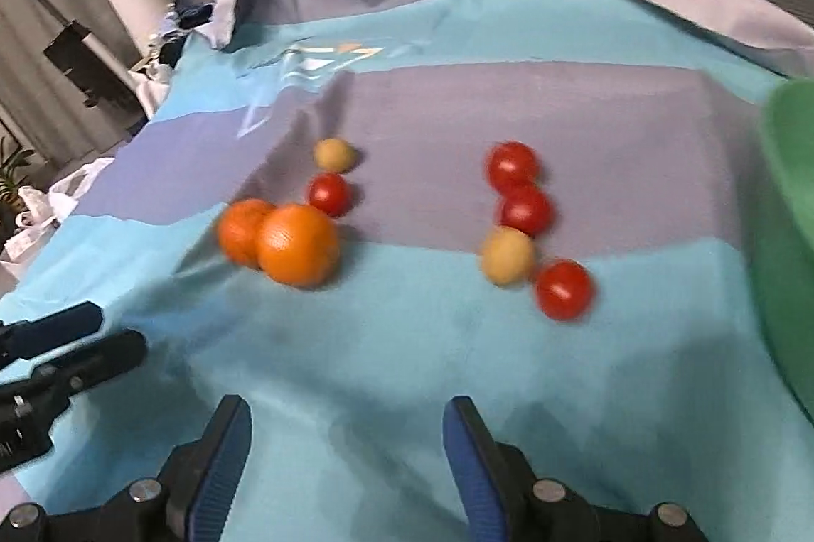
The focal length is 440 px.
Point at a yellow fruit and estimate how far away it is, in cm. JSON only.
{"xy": [335, 157], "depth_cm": 28.7}
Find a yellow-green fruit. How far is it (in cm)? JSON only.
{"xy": [505, 253], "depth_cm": 18.8}
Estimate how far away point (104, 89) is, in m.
1.12
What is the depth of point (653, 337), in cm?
14.2
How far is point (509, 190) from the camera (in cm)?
22.1
